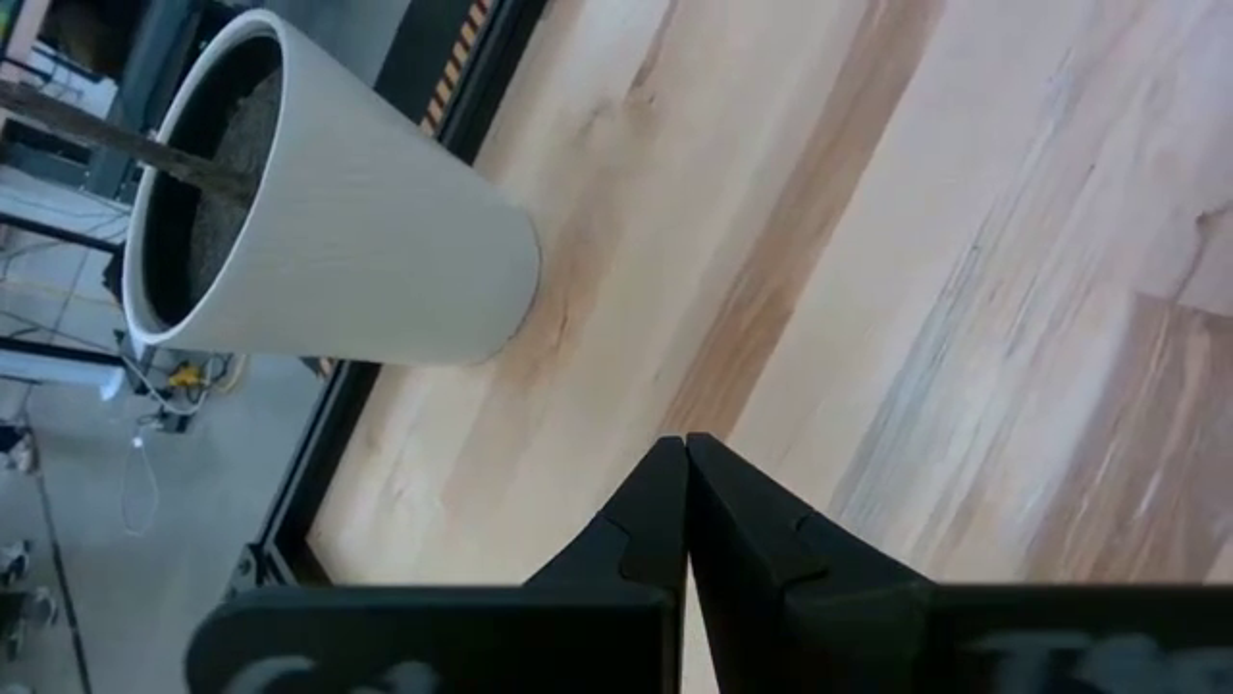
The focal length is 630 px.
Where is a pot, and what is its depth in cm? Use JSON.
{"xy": [378, 270], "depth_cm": 23.5}
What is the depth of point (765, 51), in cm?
26.0
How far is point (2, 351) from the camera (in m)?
2.64
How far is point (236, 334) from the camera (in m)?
0.22
